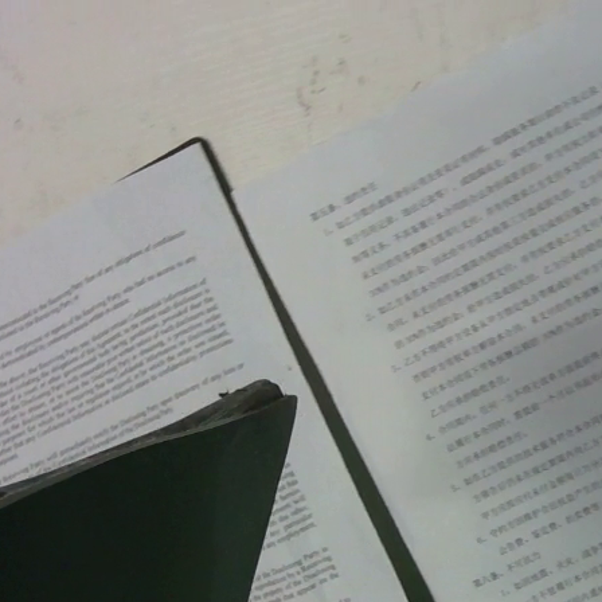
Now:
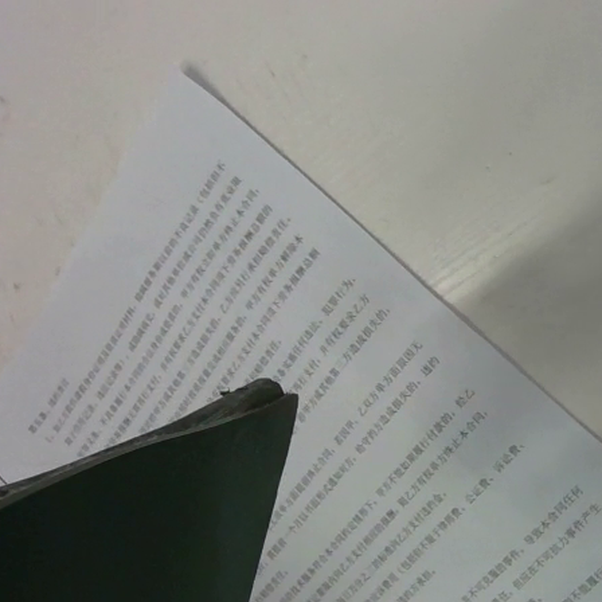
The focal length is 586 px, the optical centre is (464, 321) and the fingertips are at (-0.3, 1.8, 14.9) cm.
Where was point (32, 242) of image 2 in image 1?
[402, 48]
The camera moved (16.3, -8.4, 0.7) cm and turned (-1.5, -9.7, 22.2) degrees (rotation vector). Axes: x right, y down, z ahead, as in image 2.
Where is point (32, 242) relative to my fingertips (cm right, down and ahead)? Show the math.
Same point in image 1: (402, 48)
Lens distortion: small
Without the rotation = (402, 48) rotated by (1.5, 9.7, -22.2) degrees = (398, 59)
Disparity in x = 398 - 32 = 366 px
Pixels from centre = 398 - 464 = -66 px
Depth = (focal length × move right - pixels from centre × move ahead) / disparity = (586 × 16.3 - (-66) × 0.7) / 366 = (9551.8 - (-46.2)) / 366 = 9598 / 366 = 26.2 cm
Right of the camera ≈ -19.6 cm
Down from the camera ≈ -3.6 cm
From the fingertips = (right, down, depth) - fingertips = (-19.6, -3.6, 26.2) - (-0.3, 1.8, 14.9) = (-19.3, -5.4, 11.3) cm
Between the fingers? no
